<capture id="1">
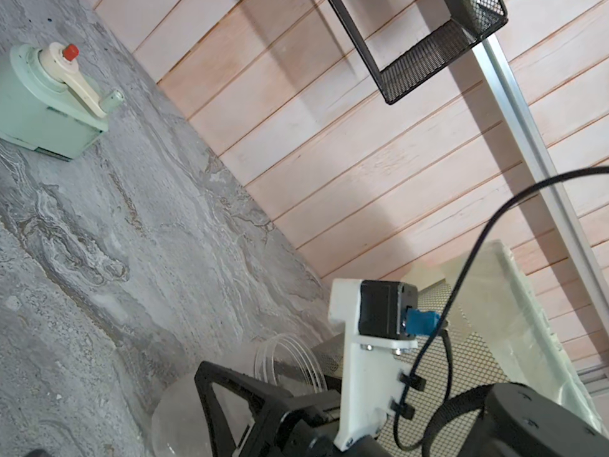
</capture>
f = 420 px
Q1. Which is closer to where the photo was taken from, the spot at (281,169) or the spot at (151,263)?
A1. spot at (151,263)

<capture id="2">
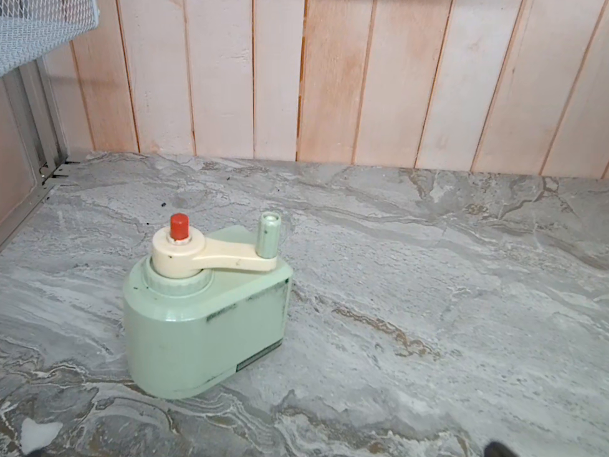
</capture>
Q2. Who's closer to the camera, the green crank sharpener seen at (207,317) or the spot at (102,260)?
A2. green crank sharpener seen at (207,317)

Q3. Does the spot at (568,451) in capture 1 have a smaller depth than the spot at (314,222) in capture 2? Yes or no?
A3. Yes

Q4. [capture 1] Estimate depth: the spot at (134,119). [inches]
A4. 19.0

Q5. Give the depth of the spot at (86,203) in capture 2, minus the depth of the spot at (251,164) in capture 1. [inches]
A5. -11.9

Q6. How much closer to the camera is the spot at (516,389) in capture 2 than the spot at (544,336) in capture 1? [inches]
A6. 3.1

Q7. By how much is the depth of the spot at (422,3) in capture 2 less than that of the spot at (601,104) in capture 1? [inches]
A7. 8.5

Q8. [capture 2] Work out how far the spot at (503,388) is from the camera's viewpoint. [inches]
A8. 9.9

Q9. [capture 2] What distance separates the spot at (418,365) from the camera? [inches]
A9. 10.2

